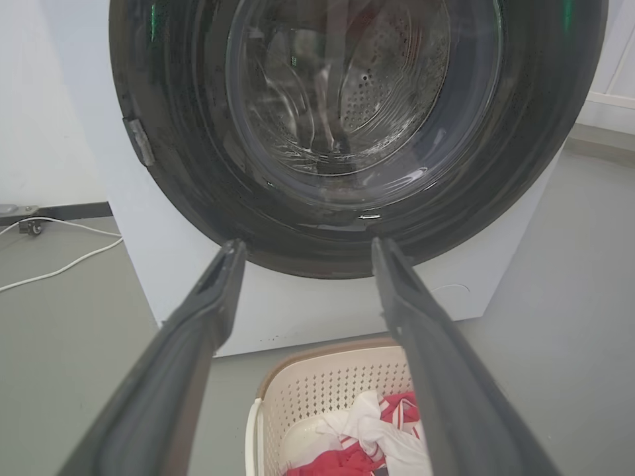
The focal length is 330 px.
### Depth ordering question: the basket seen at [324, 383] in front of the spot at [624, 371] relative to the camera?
yes

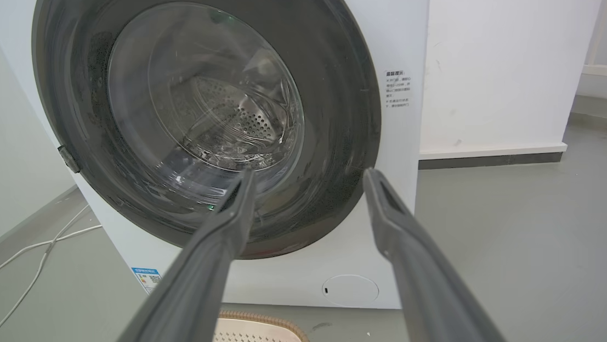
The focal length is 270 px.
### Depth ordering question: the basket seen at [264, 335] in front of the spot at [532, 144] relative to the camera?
yes

